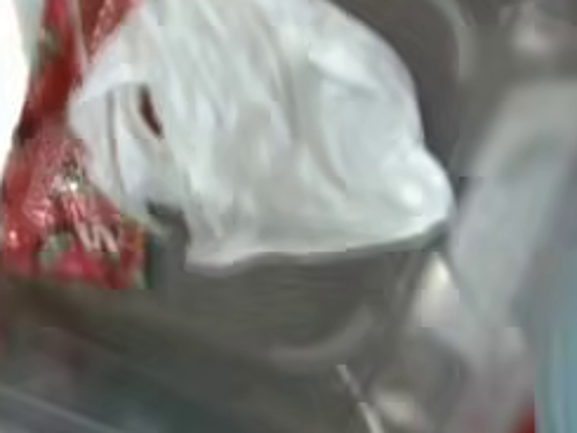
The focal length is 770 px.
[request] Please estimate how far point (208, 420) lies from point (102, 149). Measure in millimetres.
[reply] approximately 92mm
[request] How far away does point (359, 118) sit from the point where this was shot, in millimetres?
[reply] approximately 255mm
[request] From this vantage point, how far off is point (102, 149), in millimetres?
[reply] approximately 246mm
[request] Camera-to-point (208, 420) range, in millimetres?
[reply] approximately 247mm
